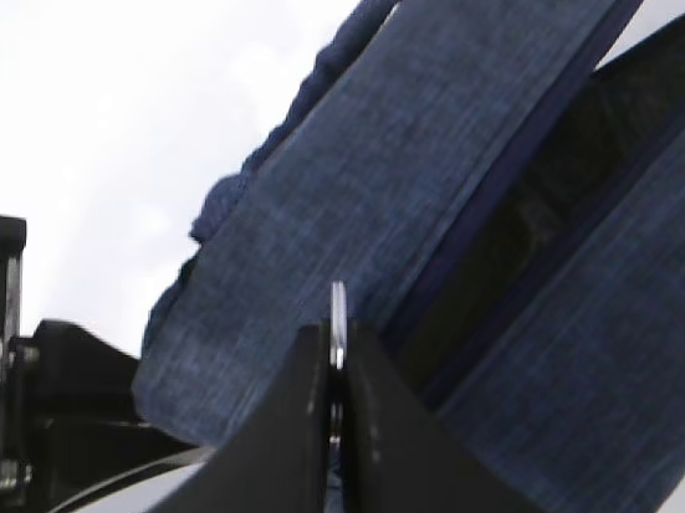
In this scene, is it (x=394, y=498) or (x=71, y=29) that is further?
(x=71, y=29)

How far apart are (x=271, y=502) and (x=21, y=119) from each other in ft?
1.359

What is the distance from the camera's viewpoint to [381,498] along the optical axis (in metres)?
0.066

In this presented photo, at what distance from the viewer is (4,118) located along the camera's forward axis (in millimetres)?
407

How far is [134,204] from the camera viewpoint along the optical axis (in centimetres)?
38.1

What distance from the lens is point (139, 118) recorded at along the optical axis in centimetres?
39.3

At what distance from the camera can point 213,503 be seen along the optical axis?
0.215ft

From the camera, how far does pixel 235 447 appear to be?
0.256 feet

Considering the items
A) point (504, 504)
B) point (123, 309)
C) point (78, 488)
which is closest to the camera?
point (504, 504)

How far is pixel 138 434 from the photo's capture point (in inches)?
6.77

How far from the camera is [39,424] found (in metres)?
0.171

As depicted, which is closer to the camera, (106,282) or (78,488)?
(78,488)

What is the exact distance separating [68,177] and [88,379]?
10.02 inches

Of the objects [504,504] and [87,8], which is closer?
[504,504]

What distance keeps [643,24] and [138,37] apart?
0.317 metres

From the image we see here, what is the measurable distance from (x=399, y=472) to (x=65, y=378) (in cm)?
13.3

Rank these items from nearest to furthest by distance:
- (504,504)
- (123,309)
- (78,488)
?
(504,504)
(78,488)
(123,309)

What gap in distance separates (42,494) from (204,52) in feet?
0.995

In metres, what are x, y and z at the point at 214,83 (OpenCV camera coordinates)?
(-0.083, -0.112, 0.391)

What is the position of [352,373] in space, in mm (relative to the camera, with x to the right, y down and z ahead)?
(2, 19, 98)

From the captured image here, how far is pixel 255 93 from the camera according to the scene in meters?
0.385

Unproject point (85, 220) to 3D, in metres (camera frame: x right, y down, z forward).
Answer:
(-0.161, -0.023, 0.383)
